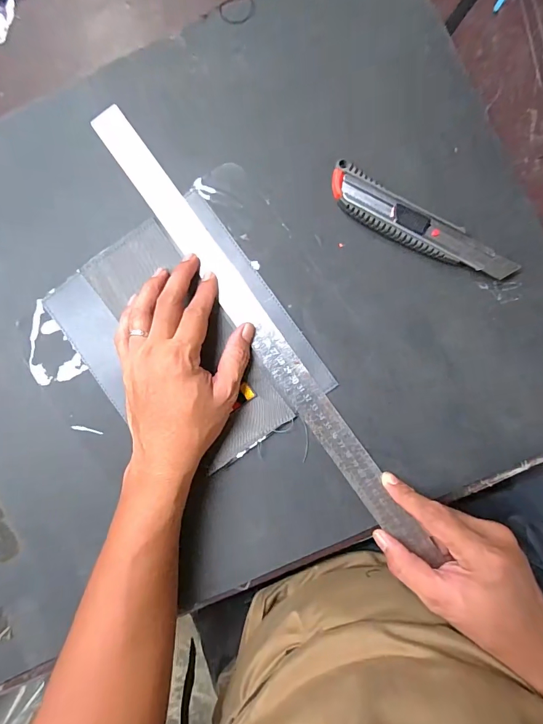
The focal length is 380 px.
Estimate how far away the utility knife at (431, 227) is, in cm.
32.5
